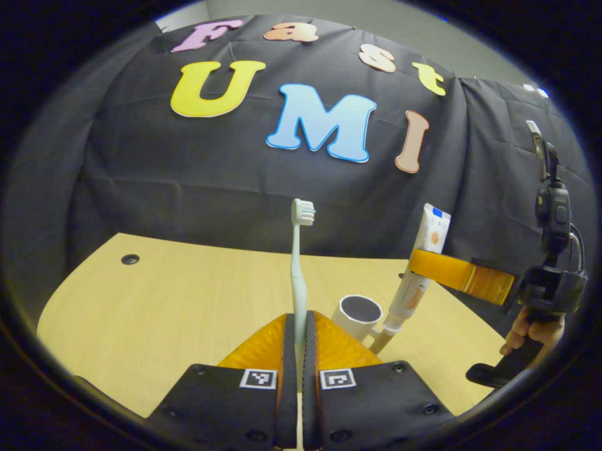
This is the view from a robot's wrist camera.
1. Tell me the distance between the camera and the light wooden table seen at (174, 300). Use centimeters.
36.1 cm
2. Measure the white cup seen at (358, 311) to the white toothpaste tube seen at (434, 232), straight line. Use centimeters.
21.9 cm
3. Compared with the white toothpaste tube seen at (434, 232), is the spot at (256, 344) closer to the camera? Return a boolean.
true
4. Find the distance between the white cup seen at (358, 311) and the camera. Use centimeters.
33.4 cm
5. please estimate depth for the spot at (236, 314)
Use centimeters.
38.4 cm
